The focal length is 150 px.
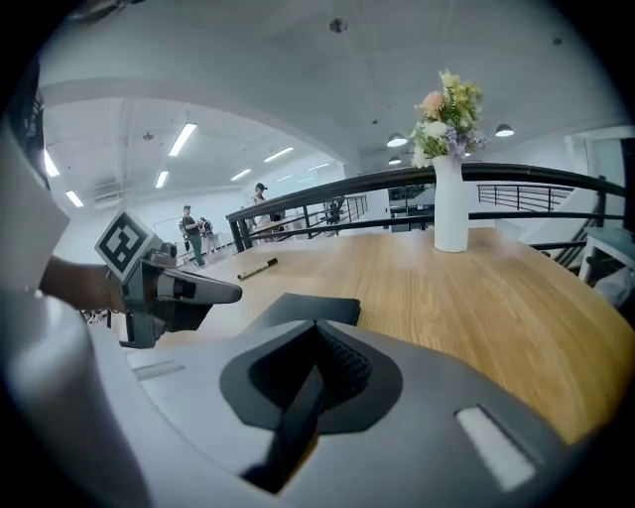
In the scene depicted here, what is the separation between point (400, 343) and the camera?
6.4 centimetres

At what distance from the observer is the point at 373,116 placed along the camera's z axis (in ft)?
9.777

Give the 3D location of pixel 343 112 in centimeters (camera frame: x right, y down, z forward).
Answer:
(58.4, -316.3, 278.7)

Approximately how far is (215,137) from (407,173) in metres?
4.608

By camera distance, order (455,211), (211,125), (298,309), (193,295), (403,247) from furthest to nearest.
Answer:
(211,125) > (403,247) > (455,211) > (298,309) > (193,295)

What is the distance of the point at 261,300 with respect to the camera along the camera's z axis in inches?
11.81

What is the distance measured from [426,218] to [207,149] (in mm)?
5259

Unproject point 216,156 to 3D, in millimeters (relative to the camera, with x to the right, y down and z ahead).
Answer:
(-3226, -2894, 3776)

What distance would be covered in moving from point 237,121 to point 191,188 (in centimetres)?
316.6

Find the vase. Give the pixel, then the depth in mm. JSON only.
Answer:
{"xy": [450, 210], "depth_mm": 292}

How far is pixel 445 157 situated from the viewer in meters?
0.252

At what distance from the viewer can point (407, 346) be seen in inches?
2.38

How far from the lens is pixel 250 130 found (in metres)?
3.180

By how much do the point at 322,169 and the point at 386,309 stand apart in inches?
214.39

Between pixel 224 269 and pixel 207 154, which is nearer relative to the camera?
pixel 224 269

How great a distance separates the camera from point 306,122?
2138mm

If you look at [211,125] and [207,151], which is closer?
[211,125]

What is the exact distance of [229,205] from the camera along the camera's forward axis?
559.5 cm
